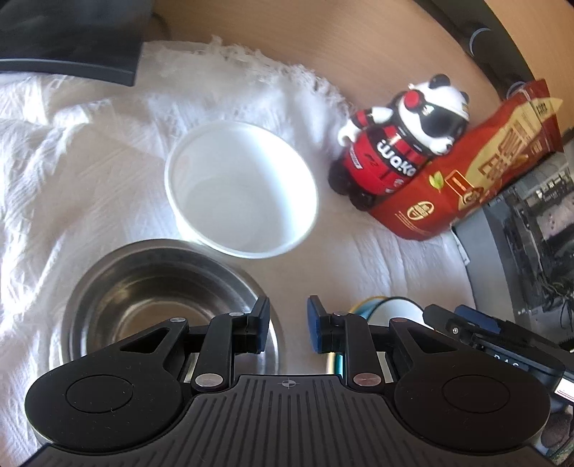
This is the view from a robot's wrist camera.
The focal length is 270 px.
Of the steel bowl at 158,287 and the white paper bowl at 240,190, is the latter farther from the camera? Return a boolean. true
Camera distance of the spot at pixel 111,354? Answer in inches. 2.4 inches
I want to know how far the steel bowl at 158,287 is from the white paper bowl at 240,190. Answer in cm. 16.1 centimeters
